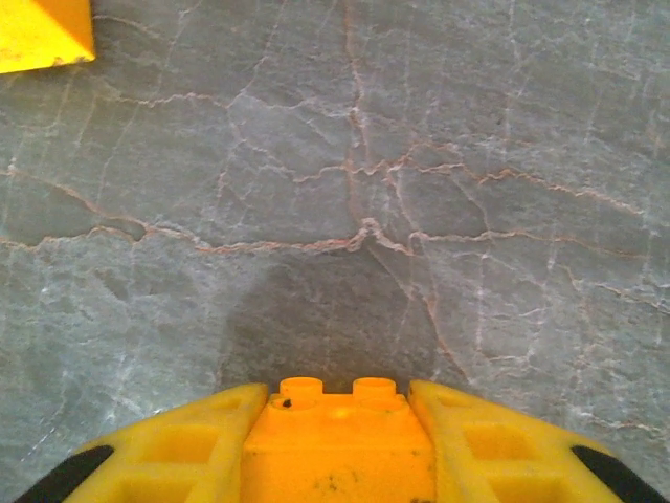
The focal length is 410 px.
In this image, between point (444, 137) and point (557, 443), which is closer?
point (557, 443)

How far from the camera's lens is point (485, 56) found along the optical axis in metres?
0.103

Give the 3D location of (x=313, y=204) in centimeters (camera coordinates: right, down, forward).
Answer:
(-0.6, -1.1, 10.0)

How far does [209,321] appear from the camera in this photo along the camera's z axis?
0.098 m

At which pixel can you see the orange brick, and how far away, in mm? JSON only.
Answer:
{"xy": [336, 444], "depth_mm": 68}

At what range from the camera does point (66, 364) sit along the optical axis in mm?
97

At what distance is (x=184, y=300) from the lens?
0.098 m

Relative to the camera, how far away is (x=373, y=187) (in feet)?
0.331

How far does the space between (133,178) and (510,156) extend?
0.094 meters

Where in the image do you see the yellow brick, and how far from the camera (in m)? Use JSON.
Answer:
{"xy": [40, 30], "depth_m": 0.086}

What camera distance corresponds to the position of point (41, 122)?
10.1 cm

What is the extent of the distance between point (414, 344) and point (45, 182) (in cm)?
9.9

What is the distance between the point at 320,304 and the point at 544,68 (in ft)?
0.270

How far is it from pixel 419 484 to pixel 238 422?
0.032 meters

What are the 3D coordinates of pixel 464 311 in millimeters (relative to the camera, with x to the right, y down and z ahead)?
(30, 15, 99)

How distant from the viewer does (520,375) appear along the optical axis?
98 mm

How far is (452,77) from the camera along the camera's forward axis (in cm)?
10.3

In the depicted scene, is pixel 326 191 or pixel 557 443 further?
pixel 326 191
